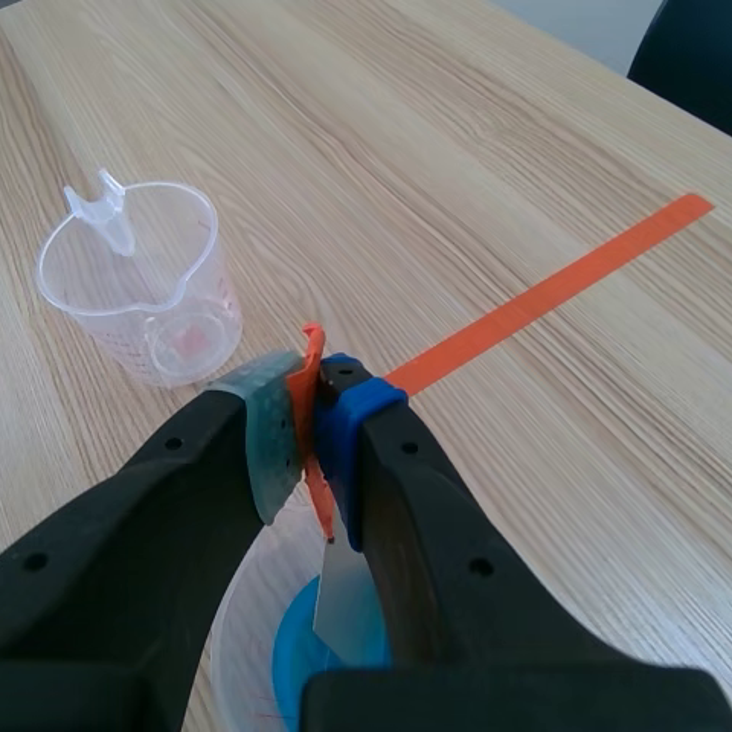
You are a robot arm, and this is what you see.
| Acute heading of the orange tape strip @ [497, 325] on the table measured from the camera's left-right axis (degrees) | 32 degrees |
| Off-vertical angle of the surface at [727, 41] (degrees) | 15 degrees |
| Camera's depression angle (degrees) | 57 degrees |
